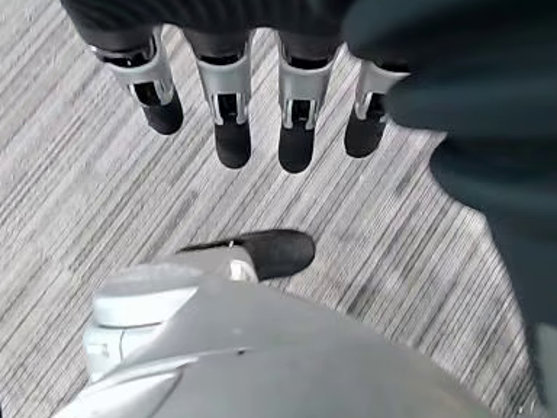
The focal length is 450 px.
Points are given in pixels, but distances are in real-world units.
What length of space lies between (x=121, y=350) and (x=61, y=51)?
0.410 metres

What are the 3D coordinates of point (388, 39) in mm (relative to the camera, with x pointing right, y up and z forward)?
(13, 21, 57)

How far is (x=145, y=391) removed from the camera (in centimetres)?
12.1

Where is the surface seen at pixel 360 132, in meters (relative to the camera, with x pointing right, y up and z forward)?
(0.031, 0.029, 0.174)

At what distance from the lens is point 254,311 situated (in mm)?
163

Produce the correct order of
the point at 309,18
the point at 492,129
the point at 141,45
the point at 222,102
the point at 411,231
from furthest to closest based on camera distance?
1. the point at 411,231
2. the point at 222,102
3. the point at 141,45
4. the point at 309,18
5. the point at 492,129

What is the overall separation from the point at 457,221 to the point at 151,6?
1.657 ft

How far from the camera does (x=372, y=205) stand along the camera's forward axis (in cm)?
52.7

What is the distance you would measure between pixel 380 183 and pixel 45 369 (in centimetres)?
43.1

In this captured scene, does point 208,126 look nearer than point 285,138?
No

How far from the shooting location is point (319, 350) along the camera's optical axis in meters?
0.128

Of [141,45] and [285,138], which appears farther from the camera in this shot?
[285,138]

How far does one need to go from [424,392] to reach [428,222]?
0.441 m

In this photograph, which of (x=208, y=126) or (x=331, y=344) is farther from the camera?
(x=208, y=126)

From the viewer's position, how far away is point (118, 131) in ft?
1.728

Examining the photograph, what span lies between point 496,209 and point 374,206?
473mm

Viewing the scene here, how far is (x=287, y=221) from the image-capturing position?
20.45 inches

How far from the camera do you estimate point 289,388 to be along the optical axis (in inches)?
4.33

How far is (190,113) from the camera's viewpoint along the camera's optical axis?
21.00 inches

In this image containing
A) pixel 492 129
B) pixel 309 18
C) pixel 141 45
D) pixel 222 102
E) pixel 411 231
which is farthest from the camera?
pixel 411 231

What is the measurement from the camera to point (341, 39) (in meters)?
0.090

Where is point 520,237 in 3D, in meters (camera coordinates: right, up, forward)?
(0.033, -0.004, 0.061)

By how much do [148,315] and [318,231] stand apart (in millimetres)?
289
